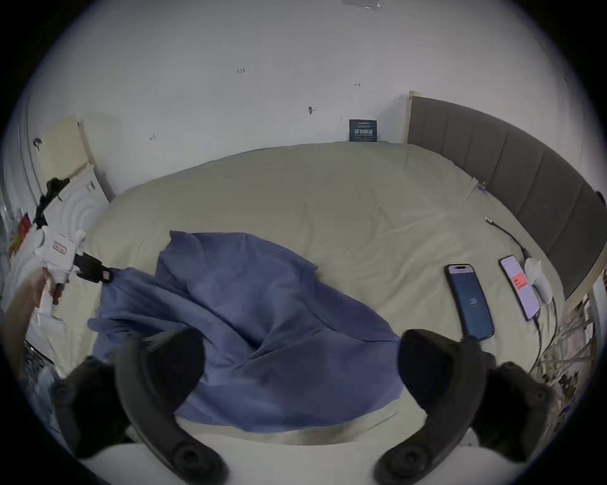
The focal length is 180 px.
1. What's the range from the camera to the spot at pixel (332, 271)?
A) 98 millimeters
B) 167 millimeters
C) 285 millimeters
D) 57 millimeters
C
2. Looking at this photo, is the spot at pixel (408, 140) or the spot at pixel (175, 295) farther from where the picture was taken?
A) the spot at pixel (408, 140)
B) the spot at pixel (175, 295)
A
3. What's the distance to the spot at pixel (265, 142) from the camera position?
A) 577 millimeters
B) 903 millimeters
B
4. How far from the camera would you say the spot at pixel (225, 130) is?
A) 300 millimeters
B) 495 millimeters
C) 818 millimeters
C
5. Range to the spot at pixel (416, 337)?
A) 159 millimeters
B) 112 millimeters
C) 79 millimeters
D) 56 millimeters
C
